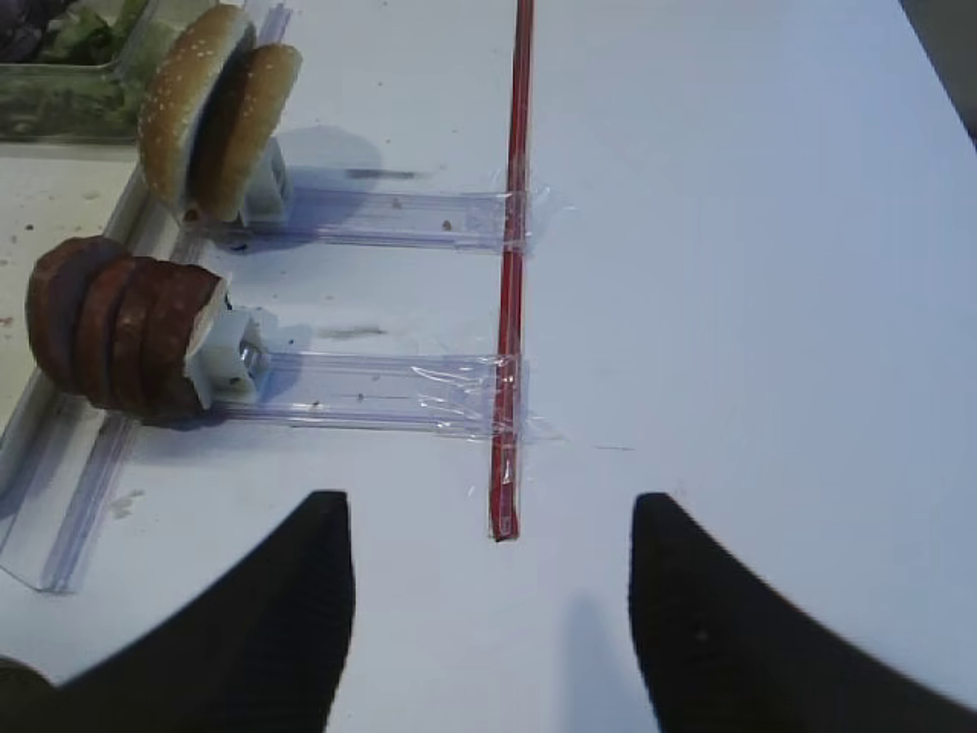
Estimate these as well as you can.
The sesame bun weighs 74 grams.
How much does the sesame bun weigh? The sesame bun weighs 74 grams.
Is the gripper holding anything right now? No, the gripper's fingers are open with nothing between them.
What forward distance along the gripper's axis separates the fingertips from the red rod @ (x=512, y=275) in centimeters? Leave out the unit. 24.7
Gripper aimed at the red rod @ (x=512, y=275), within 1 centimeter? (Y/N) N
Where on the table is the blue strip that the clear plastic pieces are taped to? That strip is red, not blue.
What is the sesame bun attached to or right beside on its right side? A small white block
